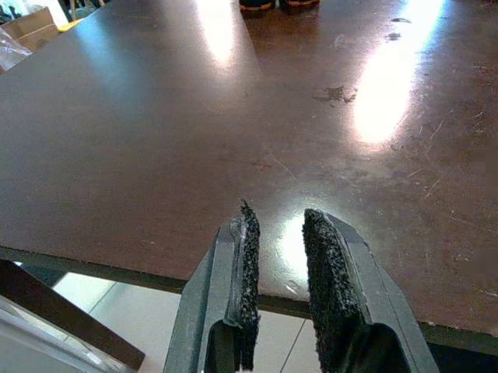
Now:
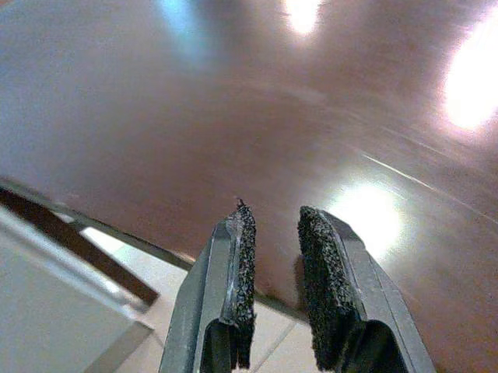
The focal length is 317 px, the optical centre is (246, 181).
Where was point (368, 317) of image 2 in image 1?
on the gripper
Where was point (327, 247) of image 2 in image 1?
on the gripper
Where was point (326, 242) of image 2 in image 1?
on the gripper
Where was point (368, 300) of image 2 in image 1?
on the gripper
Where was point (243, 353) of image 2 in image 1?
on the gripper
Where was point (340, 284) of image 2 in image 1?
on the gripper
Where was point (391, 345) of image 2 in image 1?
on the gripper
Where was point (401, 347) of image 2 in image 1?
on the gripper
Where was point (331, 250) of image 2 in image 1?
on the gripper
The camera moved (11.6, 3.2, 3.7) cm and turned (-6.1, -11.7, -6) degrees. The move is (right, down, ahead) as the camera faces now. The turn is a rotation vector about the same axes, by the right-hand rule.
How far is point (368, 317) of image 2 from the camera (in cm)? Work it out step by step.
Match in image 1: it moves with the camera, so can't triangulate
Depth ≈ 7.1 cm
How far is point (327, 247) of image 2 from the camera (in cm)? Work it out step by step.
Match in image 1: it moves with the camera, so can't triangulate
Depth ≈ 7.9 cm
